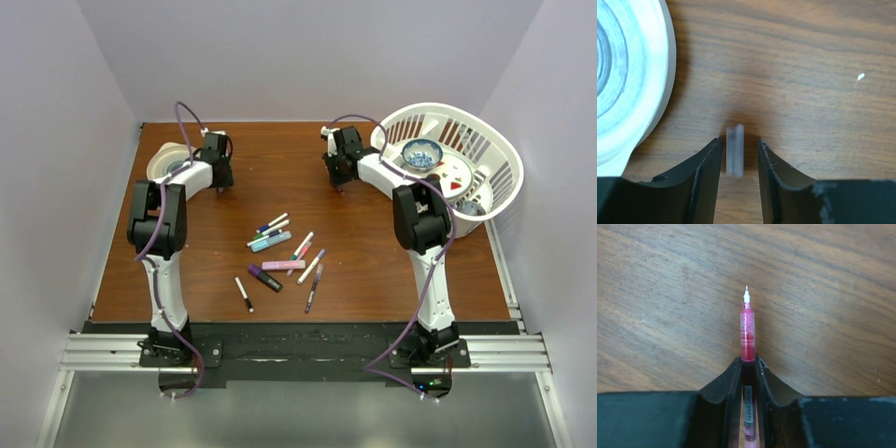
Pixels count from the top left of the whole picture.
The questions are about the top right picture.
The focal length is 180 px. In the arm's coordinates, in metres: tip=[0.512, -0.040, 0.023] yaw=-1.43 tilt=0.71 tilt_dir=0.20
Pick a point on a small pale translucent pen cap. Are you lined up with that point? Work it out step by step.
Small pale translucent pen cap: at (735, 150)
Going straight down, the gripper lands at: (740, 142)
Error right in the picture: about -0.004 m
Error up in the picture: about -0.007 m
Picture right, in the arm's axes = (cos(yaw), sin(yaw)) = (cos(-1.43), sin(-1.43)) = (0.140, -0.990)
Picture up, in the arm's axes = (-sin(yaw), cos(yaw)) = (0.990, 0.140)
Move = error right * picture right + error up * picture up = -0.004 * (0.140, -0.990) + (-0.007) * (0.990, 0.140) = (-0.007, 0.003) m
Target = tip + move = (0.512, -0.040) + (-0.007, 0.003) = (0.505, -0.037) m
Distance to move = sqrt((-0.007)^2 + 0.003^2) = 0.008 m
Lined up (within 0.02 m)? 0.008 < 0.02, so yes
